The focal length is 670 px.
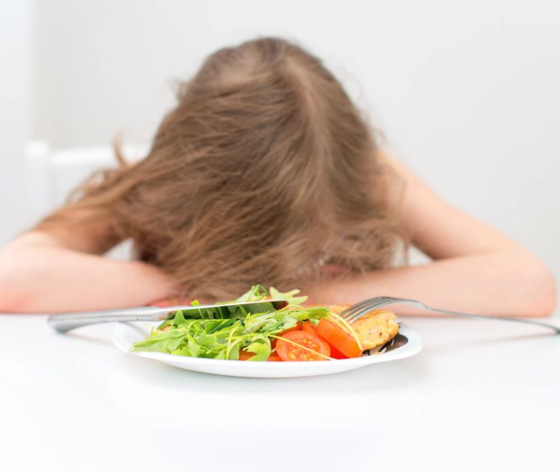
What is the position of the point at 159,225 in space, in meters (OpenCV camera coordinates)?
(-0.22, -0.02, 1.23)

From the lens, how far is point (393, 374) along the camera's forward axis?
708mm

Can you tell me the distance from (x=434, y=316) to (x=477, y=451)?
567mm

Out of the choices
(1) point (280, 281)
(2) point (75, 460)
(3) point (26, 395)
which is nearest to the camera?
(2) point (75, 460)

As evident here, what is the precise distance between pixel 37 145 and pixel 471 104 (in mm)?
1888

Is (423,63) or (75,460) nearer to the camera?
(75,460)

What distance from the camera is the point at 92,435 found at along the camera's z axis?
20.9 inches

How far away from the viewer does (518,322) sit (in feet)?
3.30

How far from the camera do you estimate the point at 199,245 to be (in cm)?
113

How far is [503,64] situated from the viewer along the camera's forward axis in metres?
2.89

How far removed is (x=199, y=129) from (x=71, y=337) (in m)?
0.49

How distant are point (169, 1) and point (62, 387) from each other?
2605mm

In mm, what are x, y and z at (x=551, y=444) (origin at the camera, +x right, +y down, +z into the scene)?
(210, 161, 526)

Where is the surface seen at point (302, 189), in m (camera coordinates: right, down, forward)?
(0.04, -0.08, 1.12)

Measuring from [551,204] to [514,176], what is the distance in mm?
201

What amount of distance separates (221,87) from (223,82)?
0.02m

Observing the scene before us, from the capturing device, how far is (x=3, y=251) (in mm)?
1178

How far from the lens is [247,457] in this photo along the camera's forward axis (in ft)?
1.63

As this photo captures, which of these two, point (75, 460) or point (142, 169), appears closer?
point (75, 460)

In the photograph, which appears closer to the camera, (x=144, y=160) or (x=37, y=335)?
(x=37, y=335)

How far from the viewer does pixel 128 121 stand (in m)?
3.12

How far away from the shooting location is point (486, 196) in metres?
2.99

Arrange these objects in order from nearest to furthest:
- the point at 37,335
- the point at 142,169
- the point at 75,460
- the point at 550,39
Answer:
the point at 75,460
the point at 37,335
the point at 142,169
the point at 550,39
